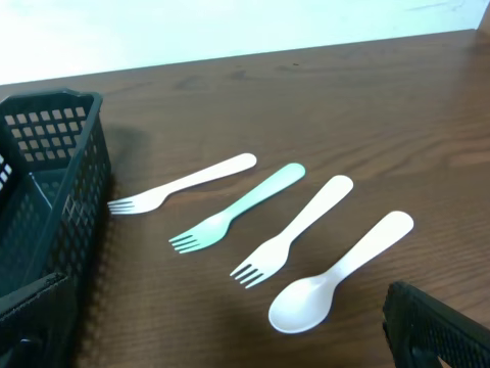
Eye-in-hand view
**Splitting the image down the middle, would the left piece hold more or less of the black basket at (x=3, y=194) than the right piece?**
more

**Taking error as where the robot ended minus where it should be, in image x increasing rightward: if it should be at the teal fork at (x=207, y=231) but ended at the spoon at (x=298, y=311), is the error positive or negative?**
positive

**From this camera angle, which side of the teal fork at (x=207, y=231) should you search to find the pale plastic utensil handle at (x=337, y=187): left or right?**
right

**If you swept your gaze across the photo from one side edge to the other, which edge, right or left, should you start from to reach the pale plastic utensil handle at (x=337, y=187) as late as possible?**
left

